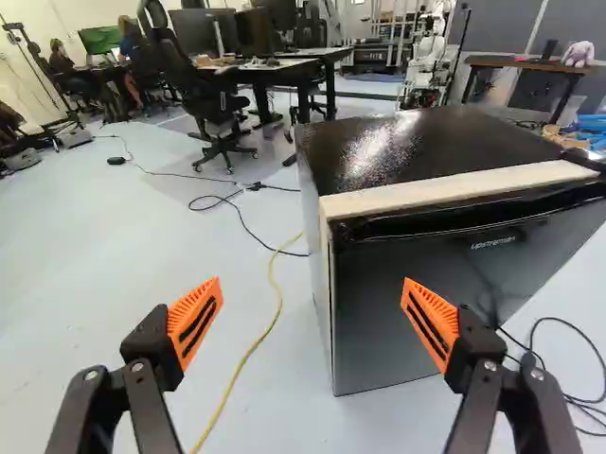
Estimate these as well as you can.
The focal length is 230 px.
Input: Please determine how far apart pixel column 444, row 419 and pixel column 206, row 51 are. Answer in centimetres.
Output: 278.4
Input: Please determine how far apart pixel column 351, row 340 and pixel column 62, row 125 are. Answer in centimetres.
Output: 561.6
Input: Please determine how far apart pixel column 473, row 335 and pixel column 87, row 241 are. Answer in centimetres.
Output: 219.5
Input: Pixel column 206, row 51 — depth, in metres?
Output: 1.892
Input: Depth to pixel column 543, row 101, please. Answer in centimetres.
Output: 226.0
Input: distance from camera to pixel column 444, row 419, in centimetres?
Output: 72.5
